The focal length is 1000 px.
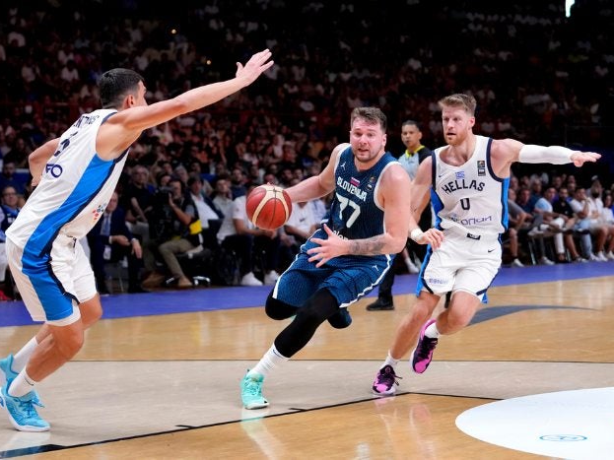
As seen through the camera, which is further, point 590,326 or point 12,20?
point 12,20

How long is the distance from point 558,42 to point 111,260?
1864 cm

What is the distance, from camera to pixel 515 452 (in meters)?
4.39

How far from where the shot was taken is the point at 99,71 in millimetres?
17757

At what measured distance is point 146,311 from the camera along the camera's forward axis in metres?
10.5

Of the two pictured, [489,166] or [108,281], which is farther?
[108,281]

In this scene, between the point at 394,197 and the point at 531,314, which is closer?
the point at 394,197

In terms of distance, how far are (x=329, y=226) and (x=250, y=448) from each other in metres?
1.96

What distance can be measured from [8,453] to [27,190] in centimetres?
735

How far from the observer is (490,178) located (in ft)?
20.5

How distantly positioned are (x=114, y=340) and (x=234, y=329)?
116 cm

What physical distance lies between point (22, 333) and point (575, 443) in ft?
18.4

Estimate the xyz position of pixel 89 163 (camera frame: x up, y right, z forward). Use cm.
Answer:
(33, -107, 491)

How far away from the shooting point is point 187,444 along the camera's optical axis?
4.63 metres

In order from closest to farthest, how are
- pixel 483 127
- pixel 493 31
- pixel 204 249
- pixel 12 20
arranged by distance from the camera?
pixel 204 249, pixel 12 20, pixel 483 127, pixel 493 31

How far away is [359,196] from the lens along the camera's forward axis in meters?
5.90

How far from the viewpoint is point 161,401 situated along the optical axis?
18.9 feet

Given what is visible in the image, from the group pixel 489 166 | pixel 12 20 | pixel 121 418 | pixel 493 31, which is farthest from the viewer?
pixel 493 31

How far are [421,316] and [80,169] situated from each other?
232 cm

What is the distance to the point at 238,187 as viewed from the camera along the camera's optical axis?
14.0m

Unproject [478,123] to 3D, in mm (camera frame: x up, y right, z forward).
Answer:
(2348, 3782, 22103)

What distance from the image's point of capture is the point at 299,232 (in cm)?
1371

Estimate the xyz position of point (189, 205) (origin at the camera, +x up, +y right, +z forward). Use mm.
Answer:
(318, -1513, 12918)
